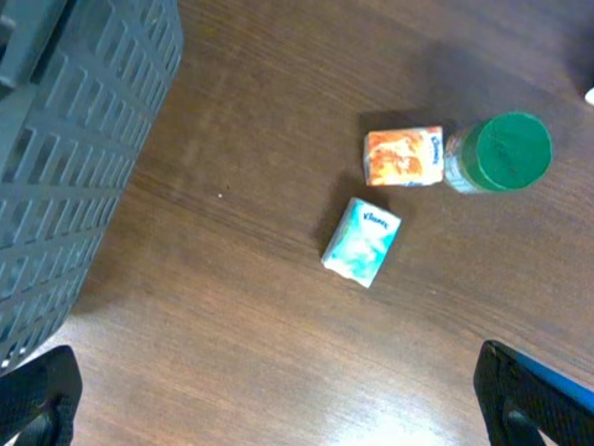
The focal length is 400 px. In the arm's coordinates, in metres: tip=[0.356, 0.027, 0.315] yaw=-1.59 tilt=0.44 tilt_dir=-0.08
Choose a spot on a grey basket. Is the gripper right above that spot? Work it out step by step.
Grey basket: at (8, 186)
Going straight down, the gripper lands at: (270, 251)
Offset right in the image ~ -0.125 m
Offset up in the image ~ 0.048 m
Image right, in the arm's axes = (cos(yaw), sin(yaw)) = (cos(-1.59), sin(-1.59)) = (-0.019, -1.000)
Image up, in the arm's axes = (-sin(yaw), cos(yaw)) = (1.000, -0.019)
Move = offset right * image right + offset up * image up = -0.125 * (-0.019, -1.000) + 0.048 * (1.000, -0.019) = (0.050, 0.124) m
New position = tip + move = (0.356, 0.027) + (0.050, 0.124) = (0.406, 0.151) m
Length of the move = sqrt(0.050**2 + 0.124**2) = 0.134 m
Lined up (within 0.02 m)? 0.134 >= 0.02, so no
